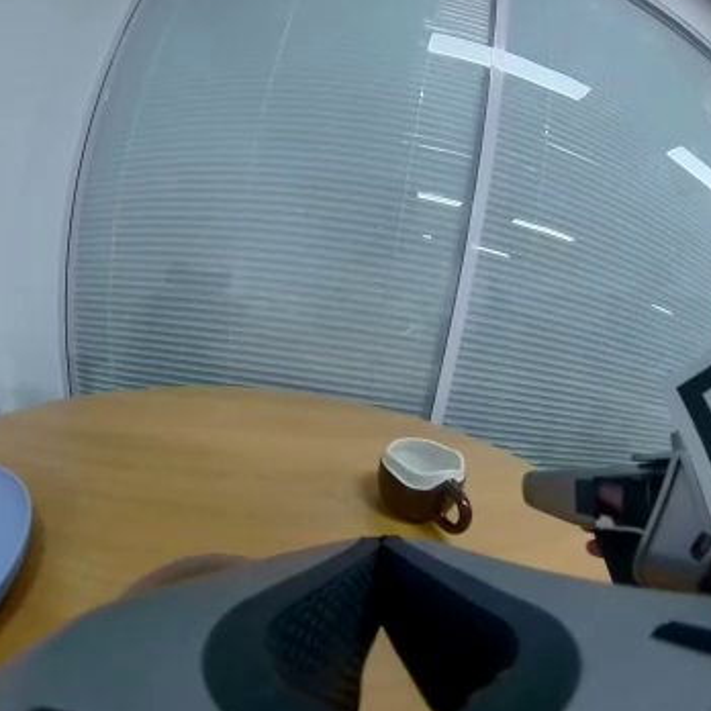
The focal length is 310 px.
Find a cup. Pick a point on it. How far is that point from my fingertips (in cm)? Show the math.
Where the fingertips would meet: at (397, 533), depth ≈ 11.0 cm
Cup: at (421, 475), depth ≈ 30.5 cm
Forward = object depth − fingertip depth = 30.5 − 11.0 = 19.5 cm
Right of the fingertips ≈ 3.9 cm
Down from the fingertips ≈ 3.1 cm
Total distance = √(forward² + right² + down²) = √(19.5² + 3.9² + 3.1²) = 20.1 cm
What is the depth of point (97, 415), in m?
0.391
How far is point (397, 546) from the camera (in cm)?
9.5
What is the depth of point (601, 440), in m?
0.800
